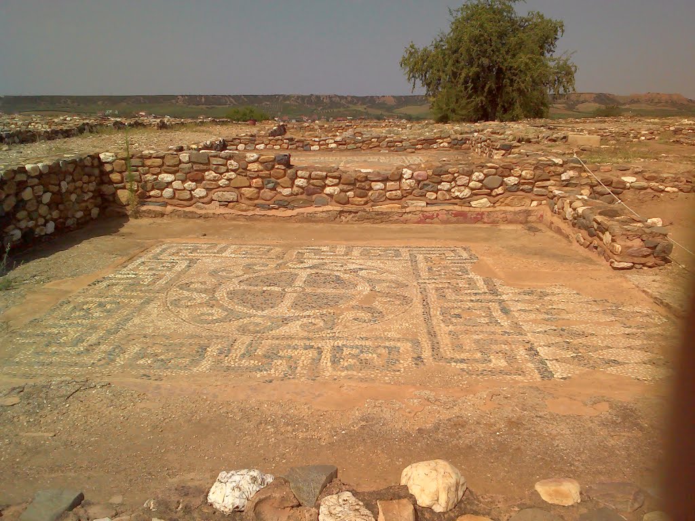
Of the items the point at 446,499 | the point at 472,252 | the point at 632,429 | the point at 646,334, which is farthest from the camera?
the point at 472,252

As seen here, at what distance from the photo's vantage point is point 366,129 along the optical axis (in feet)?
67.7

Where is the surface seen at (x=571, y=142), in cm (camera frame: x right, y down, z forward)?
(598, -316, 1300)

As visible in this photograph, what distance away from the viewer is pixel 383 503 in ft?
6.96

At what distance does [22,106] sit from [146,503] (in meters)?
55.4

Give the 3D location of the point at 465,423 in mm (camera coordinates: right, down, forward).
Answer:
(678, 940, 2809)

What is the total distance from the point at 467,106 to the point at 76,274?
22370 mm

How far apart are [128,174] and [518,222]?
5.91 m

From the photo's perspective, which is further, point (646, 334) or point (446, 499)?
point (646, 334)

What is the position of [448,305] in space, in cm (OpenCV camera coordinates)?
(91, 41, 442)

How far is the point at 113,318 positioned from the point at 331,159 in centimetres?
1077

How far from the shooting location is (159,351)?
3.63 metres

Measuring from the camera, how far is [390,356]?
3555 mm

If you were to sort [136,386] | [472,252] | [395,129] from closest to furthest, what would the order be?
[136,386]
[472,252]
[395,129]

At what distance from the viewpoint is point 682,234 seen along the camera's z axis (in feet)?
20.6

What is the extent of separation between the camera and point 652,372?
3.27m

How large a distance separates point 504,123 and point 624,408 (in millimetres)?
16771

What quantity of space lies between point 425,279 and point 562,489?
297cm

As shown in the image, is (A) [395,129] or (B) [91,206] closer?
(B) [91,206]

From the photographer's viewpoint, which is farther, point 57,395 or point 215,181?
point 215,181

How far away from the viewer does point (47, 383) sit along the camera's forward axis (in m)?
3.19

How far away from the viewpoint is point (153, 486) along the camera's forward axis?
237 centimetres

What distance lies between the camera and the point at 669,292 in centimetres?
450
